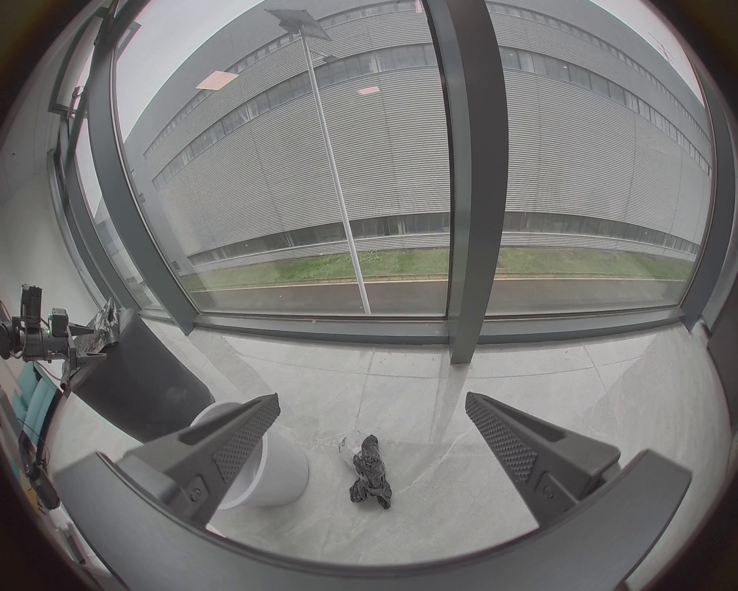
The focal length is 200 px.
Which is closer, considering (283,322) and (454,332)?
(454,332)

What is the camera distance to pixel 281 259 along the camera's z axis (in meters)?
0.643

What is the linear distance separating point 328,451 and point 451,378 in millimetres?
402

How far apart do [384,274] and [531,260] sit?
44.4cm

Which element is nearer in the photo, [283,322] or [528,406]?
[528,406]

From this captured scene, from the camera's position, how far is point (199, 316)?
0.978m

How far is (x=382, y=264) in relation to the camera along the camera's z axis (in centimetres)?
58.6

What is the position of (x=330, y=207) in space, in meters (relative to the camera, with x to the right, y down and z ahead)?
(-0.103, -0.238, 0.503)

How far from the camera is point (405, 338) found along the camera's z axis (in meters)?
0.651

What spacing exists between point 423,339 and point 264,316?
2.312 ft

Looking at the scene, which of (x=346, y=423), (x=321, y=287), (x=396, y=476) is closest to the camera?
(x=396, y=476)

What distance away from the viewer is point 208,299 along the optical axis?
90.4 cm

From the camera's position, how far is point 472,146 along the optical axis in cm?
24.6

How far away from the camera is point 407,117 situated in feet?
1.122

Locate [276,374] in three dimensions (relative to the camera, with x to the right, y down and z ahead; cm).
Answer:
(-33.2, 28.2, 65.4)

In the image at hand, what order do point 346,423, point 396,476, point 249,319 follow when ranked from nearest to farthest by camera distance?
point 396,476, point 346,423, point 249,319

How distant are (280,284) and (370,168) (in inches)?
20.36

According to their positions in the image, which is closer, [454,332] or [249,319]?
[454,332]

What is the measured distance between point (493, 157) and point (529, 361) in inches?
23.12

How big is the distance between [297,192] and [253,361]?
2.126 ft

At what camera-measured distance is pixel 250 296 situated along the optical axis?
803 millimetres

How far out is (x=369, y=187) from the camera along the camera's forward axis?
45.4 centimetres

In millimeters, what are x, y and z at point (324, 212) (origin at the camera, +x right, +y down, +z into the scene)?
(-122, -230, 515)
